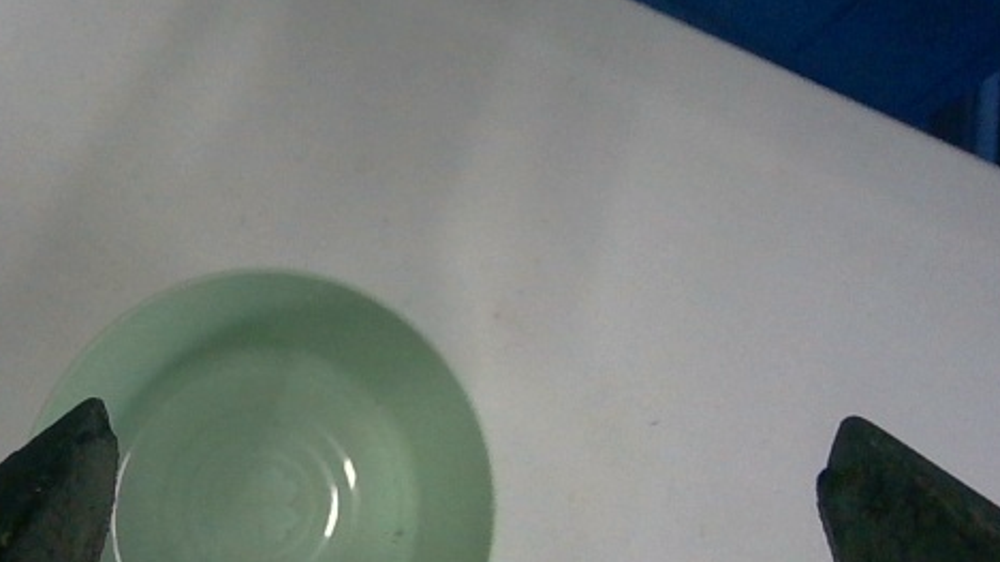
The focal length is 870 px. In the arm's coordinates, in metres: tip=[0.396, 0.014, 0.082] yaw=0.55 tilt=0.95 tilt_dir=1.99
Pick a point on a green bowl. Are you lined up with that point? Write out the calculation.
Green bowl: pixel (274, 490)
Where the gripper would land if lowered vertically: (331, 545)
Offset right in the picture ≈ -0.017 m
Offset up in the picture ≈ 0.014 m
Picture right, in the arm's axes = (cos(yaw), sin(yaw)) = (cos(0.55), sin(0.55)) = (0.853, 0.523)
Picture up, in the arm's axes = (-sin(yaw), cos(yaw)) = (-0.523, 0.853)
Move = offset right × picture right + offset up × picture up = -0.017 × (0.853, 0.523) + 0.014 × (-0.523, 0.853) = (-0.022, 0.003) m
Goal = tip + move = (0.396, 0.014) + (-0.022, 0.003) = (0.374, 0.017) m
Length of the move = √((-0.022)² + 0.003²) = 0.022 m
Lined up (within 0.02 m)? 0.022 ≥ 0.02, so no
